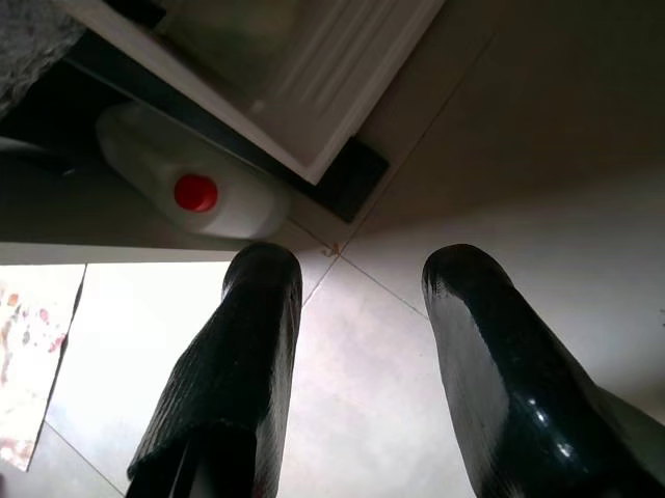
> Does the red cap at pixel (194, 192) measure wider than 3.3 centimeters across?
yes
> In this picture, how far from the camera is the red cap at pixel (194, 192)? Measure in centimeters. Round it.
45 centimeters
